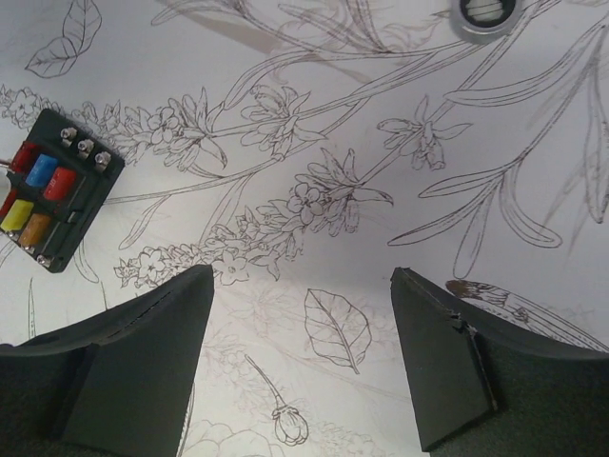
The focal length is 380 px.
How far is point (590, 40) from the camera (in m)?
0.18
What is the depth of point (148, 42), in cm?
23.1
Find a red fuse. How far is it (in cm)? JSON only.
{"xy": [62, 181], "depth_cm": 20.8}
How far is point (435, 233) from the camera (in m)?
0.19
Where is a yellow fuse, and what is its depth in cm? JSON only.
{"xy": [20, 211], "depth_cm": 21.2}
